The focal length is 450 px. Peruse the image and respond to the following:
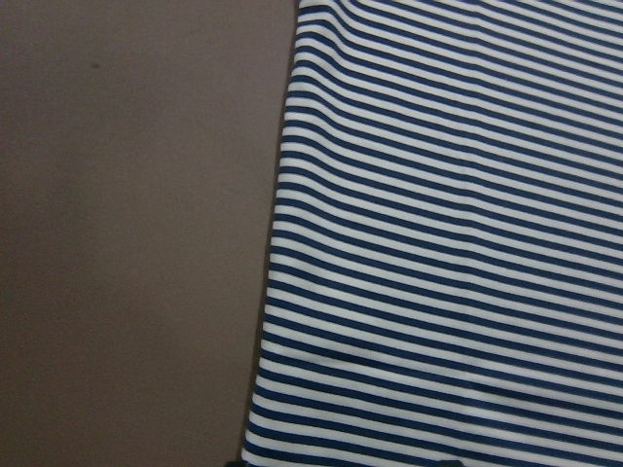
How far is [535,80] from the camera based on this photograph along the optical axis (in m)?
0.205

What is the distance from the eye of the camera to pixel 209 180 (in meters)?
0.174

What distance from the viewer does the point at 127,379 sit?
16.0 cm

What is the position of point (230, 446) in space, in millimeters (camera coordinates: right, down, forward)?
(-29, 75, 161)

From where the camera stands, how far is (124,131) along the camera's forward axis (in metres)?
0.172

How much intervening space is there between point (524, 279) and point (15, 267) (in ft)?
0.641

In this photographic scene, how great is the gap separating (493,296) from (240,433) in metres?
0.111

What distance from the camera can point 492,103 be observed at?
199 mm

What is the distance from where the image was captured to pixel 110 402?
0.158 meters

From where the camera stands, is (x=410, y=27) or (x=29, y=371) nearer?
(x=29, y=371)

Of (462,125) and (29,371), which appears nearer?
(29,371)

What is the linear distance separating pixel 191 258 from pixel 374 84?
104 millimetres

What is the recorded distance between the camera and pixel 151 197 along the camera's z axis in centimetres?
17.0

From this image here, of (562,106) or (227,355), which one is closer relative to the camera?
(227,355)

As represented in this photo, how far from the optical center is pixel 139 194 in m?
0.170

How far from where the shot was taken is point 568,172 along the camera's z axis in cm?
19.9

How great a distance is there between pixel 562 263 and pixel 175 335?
0.523 ft

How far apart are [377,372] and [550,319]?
0.252 ft

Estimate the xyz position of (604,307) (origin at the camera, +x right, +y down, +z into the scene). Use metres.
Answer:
(0.124, 0.030, 0.191)

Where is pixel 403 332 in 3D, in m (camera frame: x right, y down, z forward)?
(0.036, 0.037, 0.176)

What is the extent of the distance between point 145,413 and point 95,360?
0.084 feet
